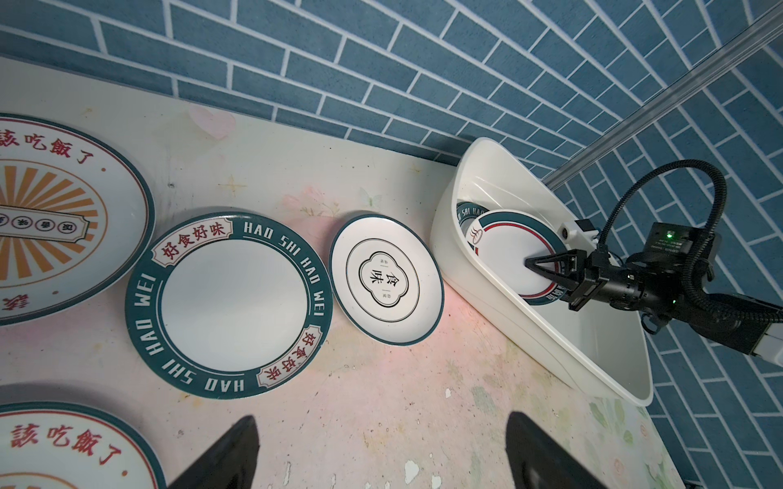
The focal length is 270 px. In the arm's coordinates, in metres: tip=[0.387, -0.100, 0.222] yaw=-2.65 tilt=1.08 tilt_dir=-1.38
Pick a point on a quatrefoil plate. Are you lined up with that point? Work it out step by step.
Quatrefoil plate: pixel (385, 277)
Where the gripper would land, going straight down: (271, 427)
Error right in the image ≈ 0.116 m
Error up in the image ≈ 0.169 m
Image right, in the arm's axes = (cos(yaw), sin(yaw)) = (cos(-2.65), sin(-2.65)) = (-0.882, -0.472)
Image up, in the arm's axes = (-sin(yaw), cos(yaw)) = (0.472, -0.882)
Move = error right * image right + error up * image up = 0.116 * (-0.882, -0.472) + 0.169 * (0.472, -0.882) = (-0.023, -0.204) m
Target = tip + move = (0.387, -0.100) + (-0.023, -0.204) = (0.364, -0.304) m
Distance to move = sqrt((-0.023)^2 + (-0.204)^2) = 0.205 m
Lined up (within 0.02 m)? 0.205 >= 0.02, so no
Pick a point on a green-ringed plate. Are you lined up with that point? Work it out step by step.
Green-ringed plate: pixel (508, 250)
Where the gripper would land, going straight down: (271, 427)
Error right in the image ≈ 0.330 m
Error up in the image ≈ 0.249 m
Image right, in the arm's axes = (cos(yaw), sin(yaw)) = (cos(-2.65), sin(-2.65)) = (-0.882, -0.472)
Image up, in the arm's axes = (-sin(yaw), cos(yaw)) = (0.472, -0.882)
Move = error right * image right + error up * image up = 0.330 * (-0.882, -0.472) + 0.249 * (0.472, -0.882) = (-0.174, -0.375) m
Target = tip + move = (0.387, -0.100) + (-0.174, -0.375) = (0.213, -0.475) m
Distance to move = sqrt((-0.174)^2 + (-0.375)^2) = 0.413 m
Lined up (within 0.02 m)? 0.413 >= 0.02, so no
